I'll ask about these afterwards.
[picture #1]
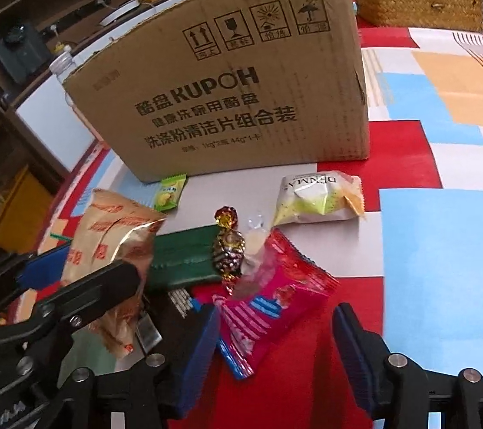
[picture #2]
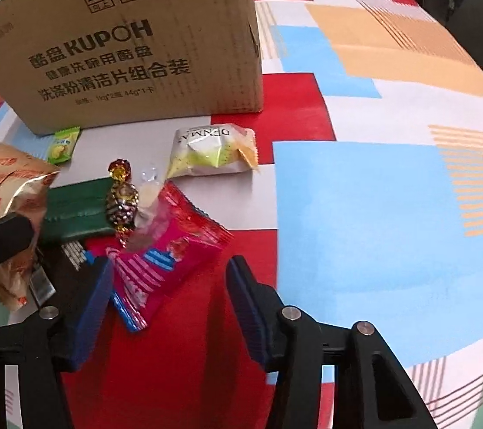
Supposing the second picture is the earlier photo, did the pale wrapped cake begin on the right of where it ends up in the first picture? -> no
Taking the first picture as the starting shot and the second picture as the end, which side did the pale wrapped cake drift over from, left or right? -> right
